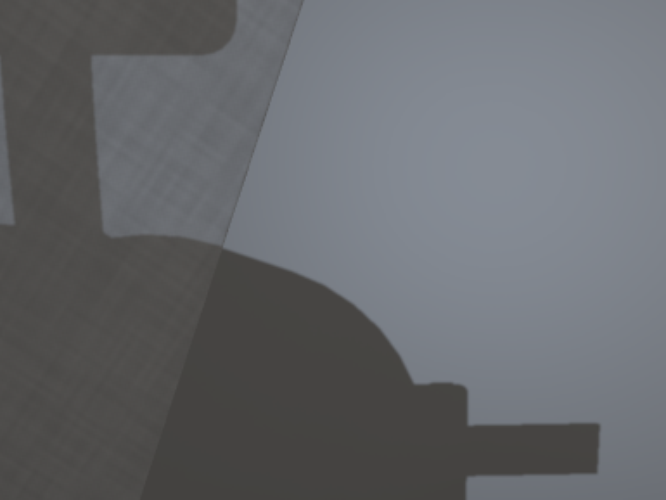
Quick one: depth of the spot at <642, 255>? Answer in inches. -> 6.4
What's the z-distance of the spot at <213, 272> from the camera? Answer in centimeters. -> 16.3
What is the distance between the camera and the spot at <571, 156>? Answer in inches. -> 6.3
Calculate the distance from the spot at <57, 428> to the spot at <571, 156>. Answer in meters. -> 0.113
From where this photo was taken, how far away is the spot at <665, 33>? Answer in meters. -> 0.155
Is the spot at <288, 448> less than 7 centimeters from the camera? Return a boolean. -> False
